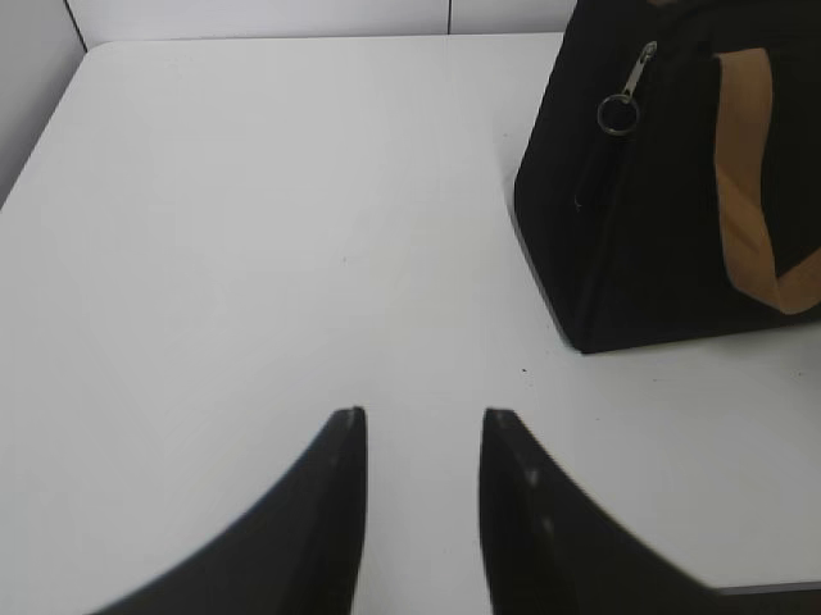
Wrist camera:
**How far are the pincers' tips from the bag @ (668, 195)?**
That's about 287 millimeters.

